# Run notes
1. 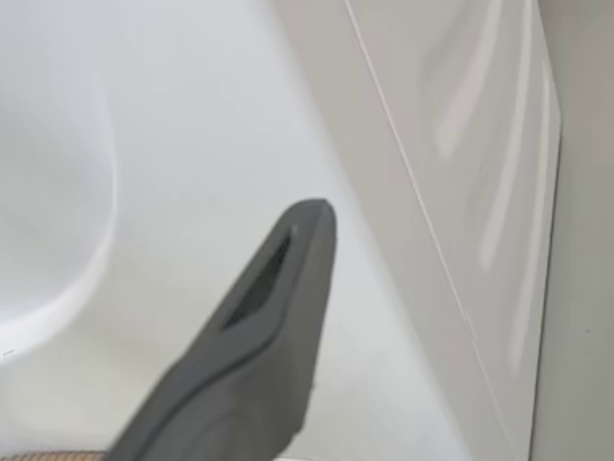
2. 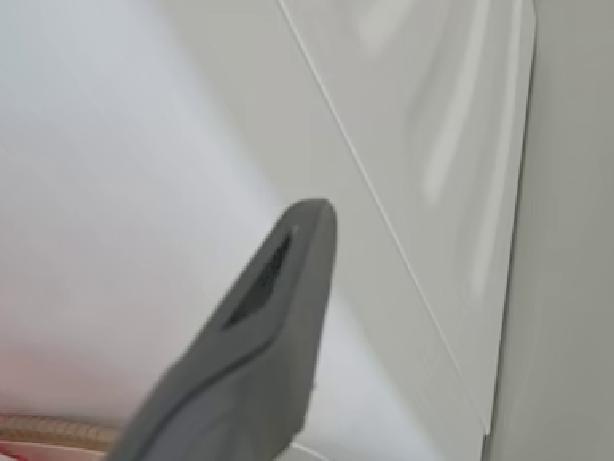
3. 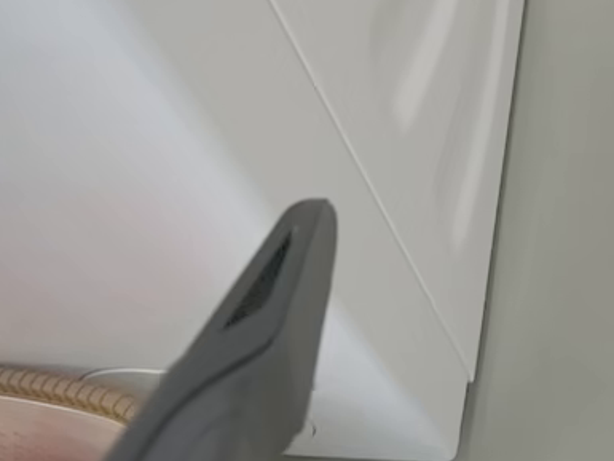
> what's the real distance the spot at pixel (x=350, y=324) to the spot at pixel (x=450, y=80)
0.174m.
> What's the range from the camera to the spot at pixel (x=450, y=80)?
0.410m.
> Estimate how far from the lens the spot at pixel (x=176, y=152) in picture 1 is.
0.311m.
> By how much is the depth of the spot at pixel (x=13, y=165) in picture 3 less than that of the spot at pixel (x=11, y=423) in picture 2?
0.197m.
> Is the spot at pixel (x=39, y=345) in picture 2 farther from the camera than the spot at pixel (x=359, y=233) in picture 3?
Yes.
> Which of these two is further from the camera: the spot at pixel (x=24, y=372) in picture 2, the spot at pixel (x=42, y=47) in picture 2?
The spot at pixel (x=24, y=372) in picture 2.
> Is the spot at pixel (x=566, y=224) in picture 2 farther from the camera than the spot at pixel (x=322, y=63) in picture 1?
Yes.
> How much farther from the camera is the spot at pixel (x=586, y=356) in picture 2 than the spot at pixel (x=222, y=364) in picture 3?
0.410m.
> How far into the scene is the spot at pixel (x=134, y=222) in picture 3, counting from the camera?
0.259m.
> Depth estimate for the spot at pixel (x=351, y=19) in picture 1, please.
0.309m.
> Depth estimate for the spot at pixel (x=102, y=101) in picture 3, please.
0.209m.
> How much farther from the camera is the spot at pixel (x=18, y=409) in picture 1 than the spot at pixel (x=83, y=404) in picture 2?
0.092m.
